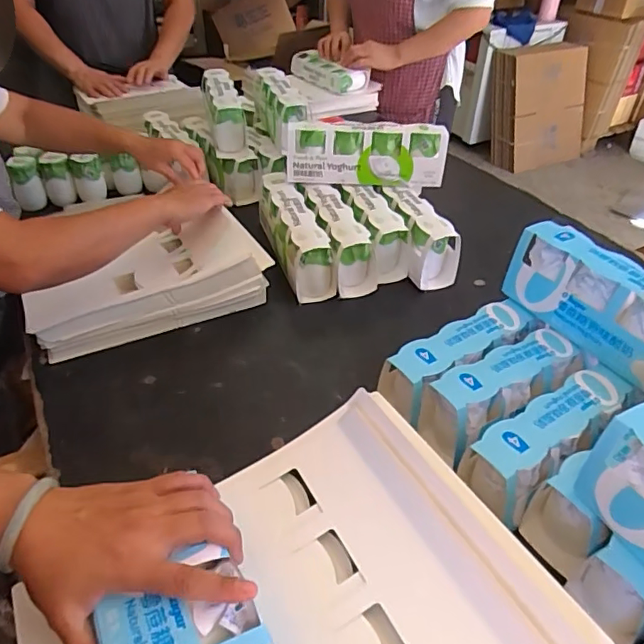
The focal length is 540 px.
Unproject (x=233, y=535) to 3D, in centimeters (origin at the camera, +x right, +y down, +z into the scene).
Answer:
(-6.4, 15.3, 39.3)

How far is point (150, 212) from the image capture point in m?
0.659

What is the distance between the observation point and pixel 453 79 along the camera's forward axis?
1527 millimetres

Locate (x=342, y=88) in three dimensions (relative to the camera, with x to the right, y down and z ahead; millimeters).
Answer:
(57, -654, 1477)

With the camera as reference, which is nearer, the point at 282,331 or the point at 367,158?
the point at 282,331

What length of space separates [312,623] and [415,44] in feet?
4.681

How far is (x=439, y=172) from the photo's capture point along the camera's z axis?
911 mm

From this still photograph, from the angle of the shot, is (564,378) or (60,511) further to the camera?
(564,378)

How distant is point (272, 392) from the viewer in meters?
0.702

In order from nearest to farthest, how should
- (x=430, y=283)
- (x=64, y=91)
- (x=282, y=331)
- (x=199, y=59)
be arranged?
(x=282, y=331), (x=430, y=283), (x=64, y=91), (x=199, y=59)

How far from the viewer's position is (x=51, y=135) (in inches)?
34.74

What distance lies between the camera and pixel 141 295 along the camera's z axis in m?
0.738

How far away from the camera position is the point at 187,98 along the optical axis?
4.162 ft

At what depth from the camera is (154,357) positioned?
73.8 centimetres

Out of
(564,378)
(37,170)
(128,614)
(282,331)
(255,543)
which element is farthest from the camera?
(37,170)

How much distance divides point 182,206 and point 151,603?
48.7 centimetres

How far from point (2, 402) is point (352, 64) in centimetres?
117.7

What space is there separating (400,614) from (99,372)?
1.638 feet

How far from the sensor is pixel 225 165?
41.40 inches

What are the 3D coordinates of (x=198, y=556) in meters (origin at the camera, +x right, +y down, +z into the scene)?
(-0.085, 0.161, 0.375)

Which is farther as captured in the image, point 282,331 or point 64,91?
point 64,91

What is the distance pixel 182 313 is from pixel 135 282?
0.256ft

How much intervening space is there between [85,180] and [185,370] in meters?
0.546
